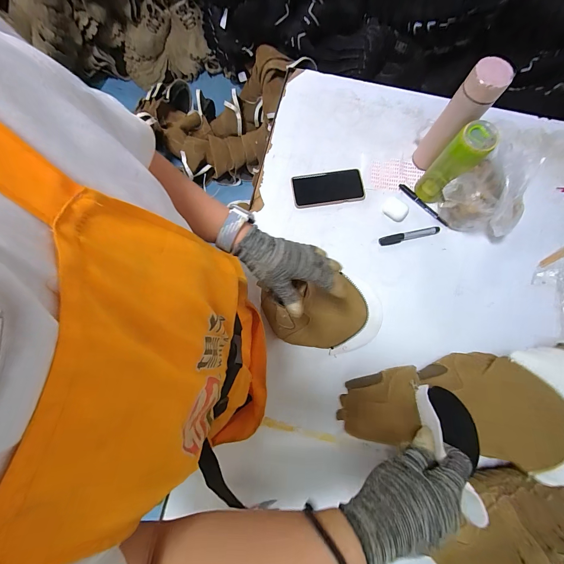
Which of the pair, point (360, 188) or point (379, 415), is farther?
point (360, 188)

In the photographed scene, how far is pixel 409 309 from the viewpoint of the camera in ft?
2.058

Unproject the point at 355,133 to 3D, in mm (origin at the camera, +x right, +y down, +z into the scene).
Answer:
(183, -369, 720)

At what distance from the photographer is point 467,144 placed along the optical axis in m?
0.508

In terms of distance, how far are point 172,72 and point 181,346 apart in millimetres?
2110

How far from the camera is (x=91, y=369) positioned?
0.178 m

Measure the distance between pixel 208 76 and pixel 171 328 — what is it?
6.772ft

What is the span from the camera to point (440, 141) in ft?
2.045

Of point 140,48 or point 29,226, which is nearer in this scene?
point 29,226

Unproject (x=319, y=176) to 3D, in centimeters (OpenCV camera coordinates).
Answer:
(8.9, -25.0, 68.8)

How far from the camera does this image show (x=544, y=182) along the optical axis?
705 mm

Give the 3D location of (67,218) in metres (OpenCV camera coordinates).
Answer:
(-0.128, -0.038, 0.172)

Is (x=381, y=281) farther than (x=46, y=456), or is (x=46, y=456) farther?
(x=381, y=281)

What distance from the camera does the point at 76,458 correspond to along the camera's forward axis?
166 millimetres

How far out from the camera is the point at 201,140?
1516 millimetres

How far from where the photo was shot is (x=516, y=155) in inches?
23.67

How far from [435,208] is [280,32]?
49.35 inches

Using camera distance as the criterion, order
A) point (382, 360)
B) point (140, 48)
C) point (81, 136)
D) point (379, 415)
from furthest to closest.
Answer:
point (140, 48) → point (382, 360) → point (379, 415) → point (81, 136)

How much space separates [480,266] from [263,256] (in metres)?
0.531

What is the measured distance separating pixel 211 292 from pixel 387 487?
0.253 metres

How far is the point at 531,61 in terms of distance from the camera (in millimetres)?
1241

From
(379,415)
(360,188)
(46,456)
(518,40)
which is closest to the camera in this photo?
(46,456)

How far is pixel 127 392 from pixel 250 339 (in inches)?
10.30
